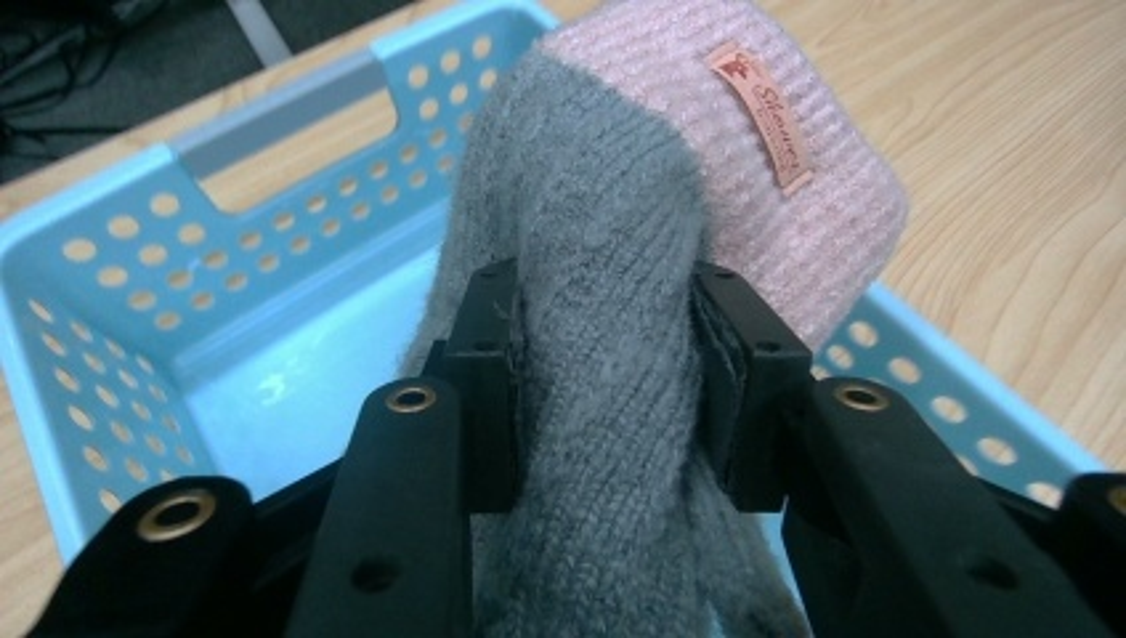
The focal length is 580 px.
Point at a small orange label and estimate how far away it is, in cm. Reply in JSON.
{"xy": [739, 70], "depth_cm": 10.1}
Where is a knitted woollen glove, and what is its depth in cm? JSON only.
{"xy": [620, 184], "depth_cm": 9.0}
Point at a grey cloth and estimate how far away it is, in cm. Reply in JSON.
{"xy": [622, 551], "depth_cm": 7.8}
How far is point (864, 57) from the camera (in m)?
0.34
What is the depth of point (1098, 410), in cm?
23.3
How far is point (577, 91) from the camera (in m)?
0.10
